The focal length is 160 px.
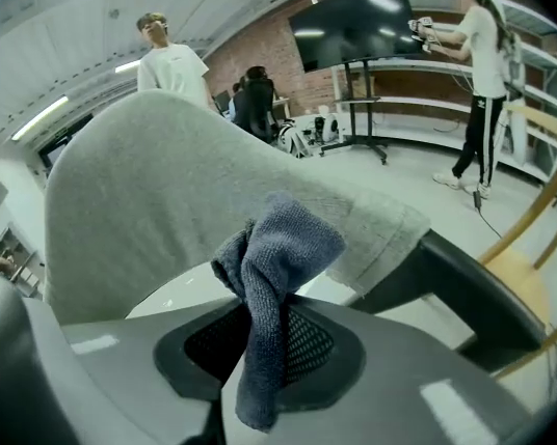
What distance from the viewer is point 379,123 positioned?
1867 millimetres

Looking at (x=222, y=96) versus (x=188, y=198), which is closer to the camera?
(x=188, y=198)

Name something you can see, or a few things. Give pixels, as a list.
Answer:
- cloth [272,270]

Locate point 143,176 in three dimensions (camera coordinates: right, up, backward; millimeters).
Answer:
(-160, 55, -145)

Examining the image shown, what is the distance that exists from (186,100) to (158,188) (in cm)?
10.7

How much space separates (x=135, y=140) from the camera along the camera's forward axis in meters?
0.126

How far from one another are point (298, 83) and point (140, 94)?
3.090 metres

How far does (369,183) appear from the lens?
3.831 ft

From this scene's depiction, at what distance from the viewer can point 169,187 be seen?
6.29 inches

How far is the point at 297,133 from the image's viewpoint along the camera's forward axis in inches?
65.62

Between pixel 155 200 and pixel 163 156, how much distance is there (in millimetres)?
58

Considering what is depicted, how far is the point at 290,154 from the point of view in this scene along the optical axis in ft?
5.699

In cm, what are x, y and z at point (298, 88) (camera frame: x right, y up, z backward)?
(39.5, 233.1, -223.0)

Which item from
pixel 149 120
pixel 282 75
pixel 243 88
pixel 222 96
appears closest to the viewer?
pixel 149 120

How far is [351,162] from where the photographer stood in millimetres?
1488

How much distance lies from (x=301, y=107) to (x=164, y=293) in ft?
10.661

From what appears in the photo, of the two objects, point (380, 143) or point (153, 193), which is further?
point (380, 143)

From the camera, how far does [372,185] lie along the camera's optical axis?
3.744 ft
